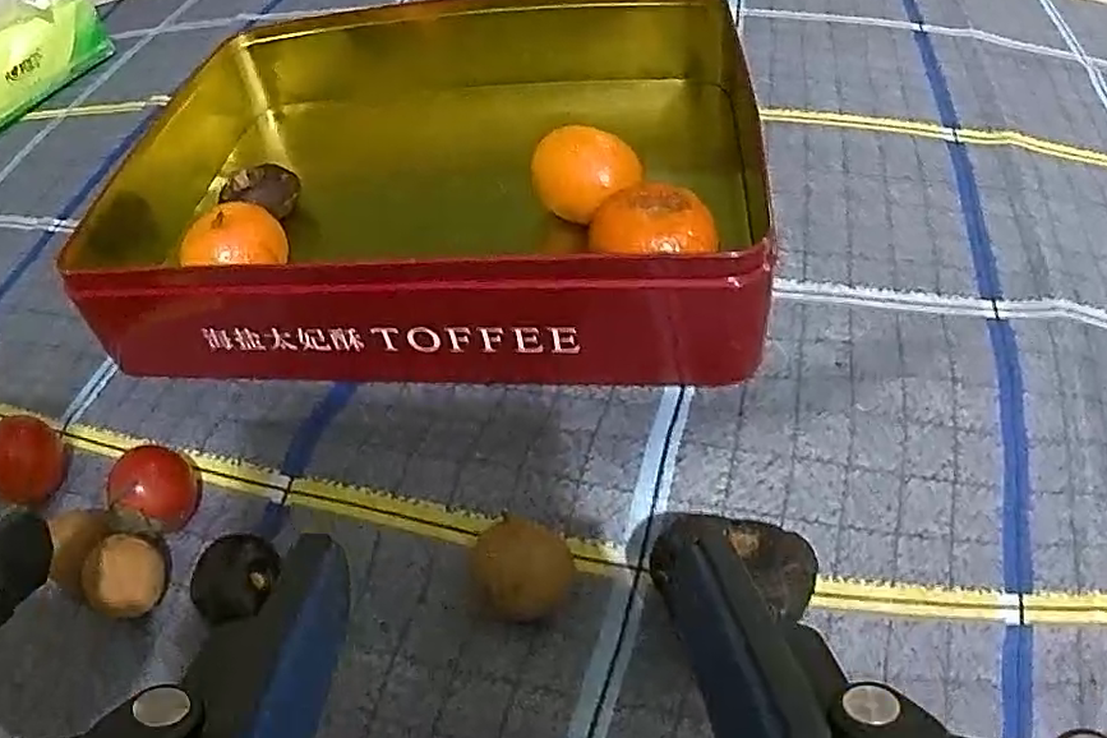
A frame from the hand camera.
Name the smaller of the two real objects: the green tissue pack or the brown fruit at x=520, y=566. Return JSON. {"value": "brown fruit"}
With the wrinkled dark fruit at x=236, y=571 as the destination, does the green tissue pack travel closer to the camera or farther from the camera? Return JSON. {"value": "closer"}
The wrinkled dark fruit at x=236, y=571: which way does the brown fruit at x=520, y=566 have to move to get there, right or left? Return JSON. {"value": "left"}
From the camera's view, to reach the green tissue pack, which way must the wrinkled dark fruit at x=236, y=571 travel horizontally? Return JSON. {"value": "left"}
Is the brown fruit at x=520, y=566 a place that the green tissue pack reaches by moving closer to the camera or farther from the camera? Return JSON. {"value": "closer"}
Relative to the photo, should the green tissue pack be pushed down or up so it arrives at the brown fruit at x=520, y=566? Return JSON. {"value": "down"}
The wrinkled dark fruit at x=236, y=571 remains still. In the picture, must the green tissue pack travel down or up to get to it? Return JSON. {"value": "down"}
